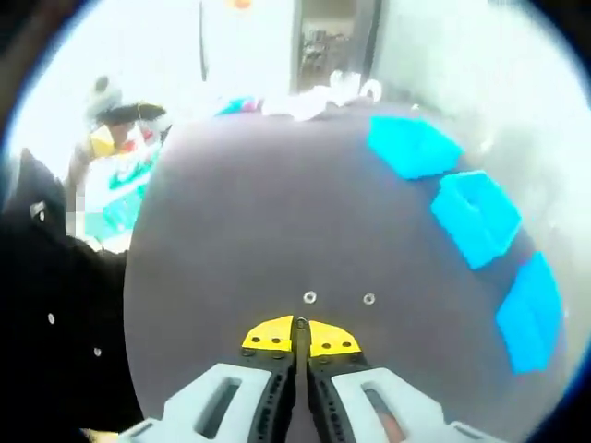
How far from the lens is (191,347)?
0.118 meters

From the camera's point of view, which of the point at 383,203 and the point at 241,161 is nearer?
the point at 383,203

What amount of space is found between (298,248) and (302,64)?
1.584 metres

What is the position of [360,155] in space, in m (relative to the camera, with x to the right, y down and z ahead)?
(0.088, -0.116, 0.292)

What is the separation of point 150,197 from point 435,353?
0.391m

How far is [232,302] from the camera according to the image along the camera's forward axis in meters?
0.148

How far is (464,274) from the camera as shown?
0.170 metres

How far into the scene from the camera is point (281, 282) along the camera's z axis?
0.162 metres

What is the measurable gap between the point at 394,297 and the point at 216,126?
43.4cm

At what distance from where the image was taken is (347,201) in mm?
226

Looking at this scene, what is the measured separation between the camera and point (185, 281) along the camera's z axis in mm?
153

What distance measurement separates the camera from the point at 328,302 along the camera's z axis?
0.504 feet

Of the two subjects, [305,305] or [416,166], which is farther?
[416,166]

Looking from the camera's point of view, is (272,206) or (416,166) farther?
(416,166)

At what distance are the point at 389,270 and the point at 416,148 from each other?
1.003ft

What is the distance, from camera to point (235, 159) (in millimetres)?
269

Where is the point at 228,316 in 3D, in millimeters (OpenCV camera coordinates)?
(-63, 73, 140)

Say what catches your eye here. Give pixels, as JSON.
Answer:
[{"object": "bins", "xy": [413, 145]}]
